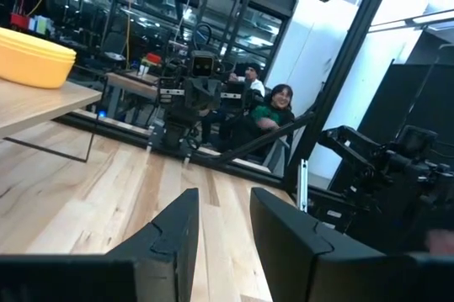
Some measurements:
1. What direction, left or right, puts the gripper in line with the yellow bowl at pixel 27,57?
Easy: left.
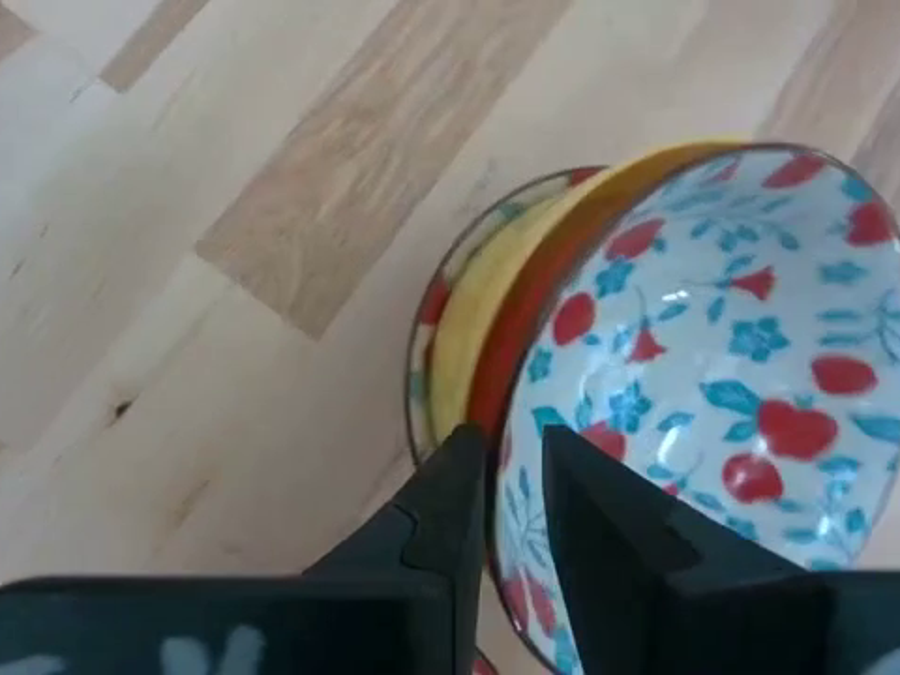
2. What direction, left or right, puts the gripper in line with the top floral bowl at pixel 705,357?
Easy: right.
